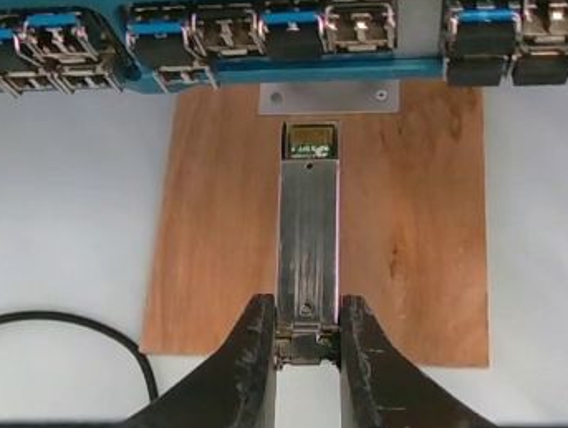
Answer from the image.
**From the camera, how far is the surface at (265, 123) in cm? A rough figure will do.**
45

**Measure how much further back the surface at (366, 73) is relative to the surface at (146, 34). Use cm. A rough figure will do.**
2

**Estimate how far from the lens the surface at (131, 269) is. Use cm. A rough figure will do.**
45

